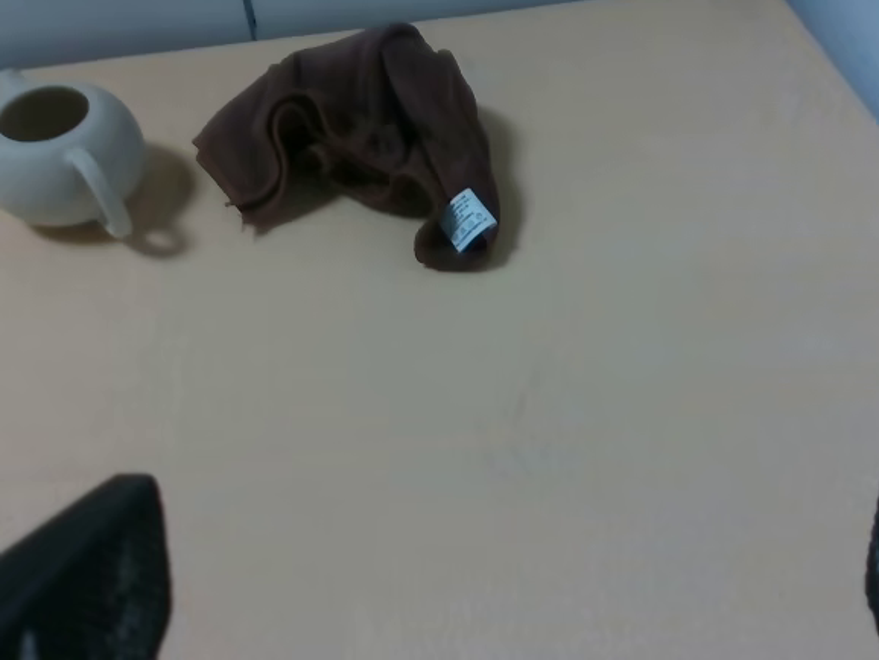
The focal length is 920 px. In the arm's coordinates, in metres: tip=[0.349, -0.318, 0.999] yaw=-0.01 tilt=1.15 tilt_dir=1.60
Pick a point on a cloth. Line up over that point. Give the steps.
Cloth: pixel (358, 136)
Where the gripper would land: below the picture
Gap right in the picture ≈ -0.083 m
Gap up in the picture ≈ 0.365 m
Picture right, in the arm's axes = (cos(yaw), sin(yaw)) = (cos(-0.01), sin(-0.01)) = (1.000, -0.010)
Picture up, in the arm's axes = (-sin(yaw), cos(yaw)) = (0.010, 1.000)
Move = gap right · picture right + gap up · picture up = -0.083 · (1.000, -0.010) + 0.365 · (0.010, 1.000) = (-0.079, 0.366) m
New position = tip + move = (0.349, -0.318) + (-0.079, 0.366) = (0.270, 0.048) m
Length of the move = √((-0.079)² + 0.366²) = 0.374 m
Lined up to begin with (within 0.02 m)? 0.374 ≥ 0.02, so no
